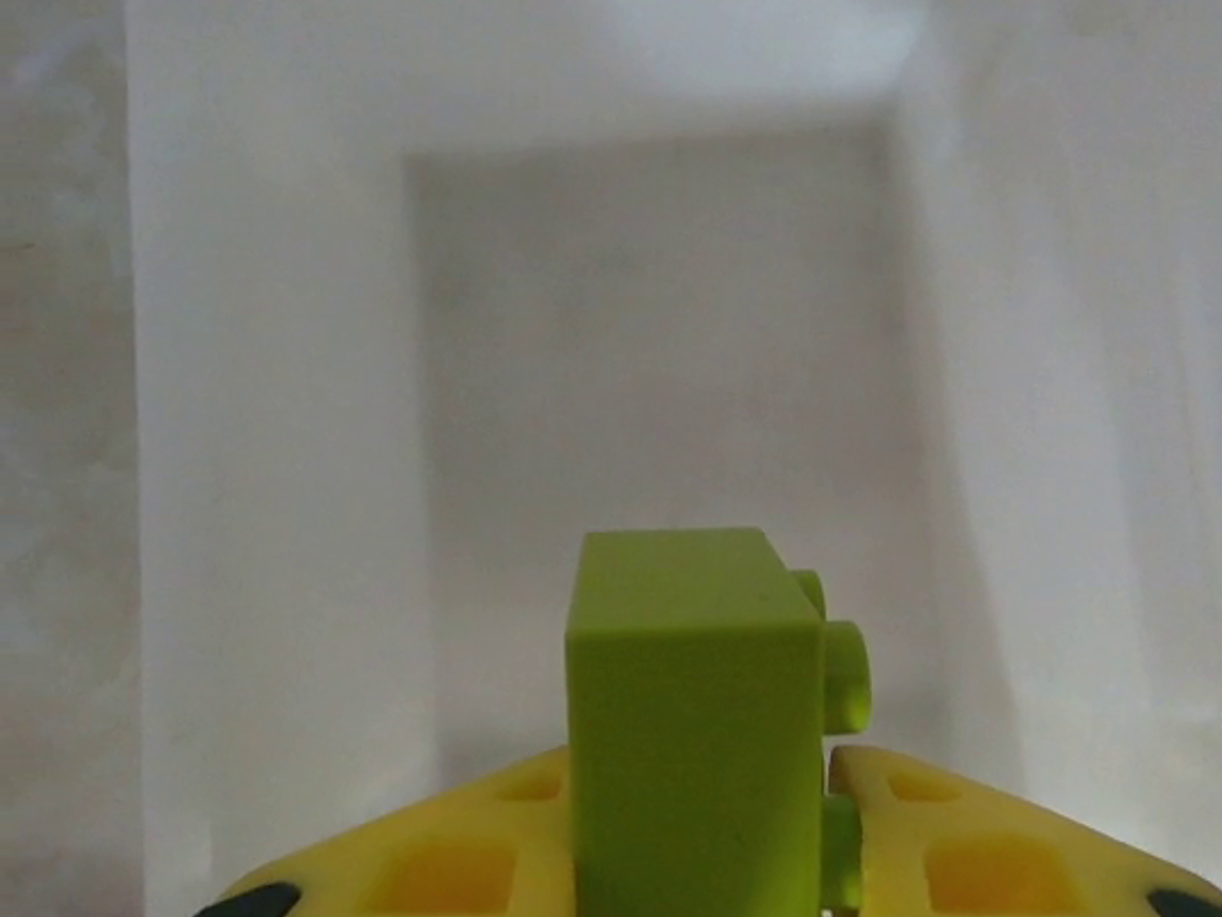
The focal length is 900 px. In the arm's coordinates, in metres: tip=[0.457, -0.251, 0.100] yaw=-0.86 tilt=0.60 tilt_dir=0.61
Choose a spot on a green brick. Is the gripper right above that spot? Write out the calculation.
Green brick: at (688, 711)
Spot straight below the gripper: (720, 793)
Error right in the image ≈ -0.004 m
Error up in the image ≈ 0.012 m
Image right, in the arm's axes = (cos(yaw), sin(yaw)) = (cos(-0.86), sin(-0.86)) = (0.652, -0.758)
Image up, in the arm's axes = (-sin(yaw), cos(yaw)) = (0.758, 0.652)
Move = error right × image right + error up × image up = -0.004 × (0.652, -0.758) + 0.012 × (0.758, 0.652) = (0.006, 0.011) m
Goal = tip + move = (0.457, -0.251) + (0.006, 0.011) = (0.463, -0.240) m
Length of the move = √(0.006² + 0.011²) = 0.013 m
Lined up (within 0.02 m)? 0.013 < 0.02, so yes
